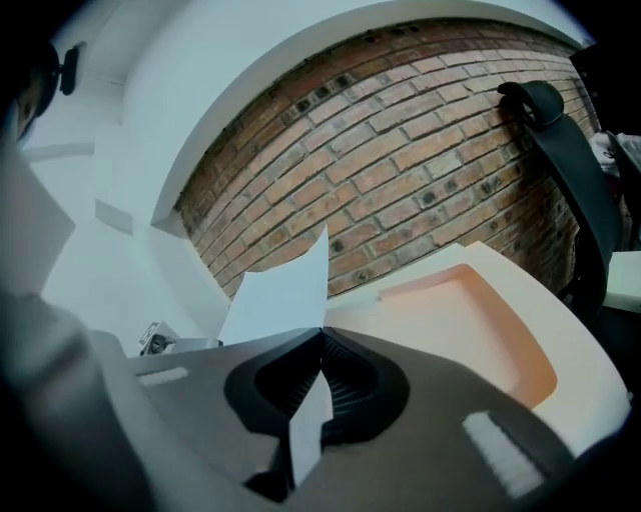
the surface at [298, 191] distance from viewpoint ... 0.414 meters
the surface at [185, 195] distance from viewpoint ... 0.519 meters
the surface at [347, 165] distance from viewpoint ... 0.363 meters
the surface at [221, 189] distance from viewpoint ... 0.468 meters
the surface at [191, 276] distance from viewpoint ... 0.545 meters
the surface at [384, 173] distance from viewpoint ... 0.349 meters
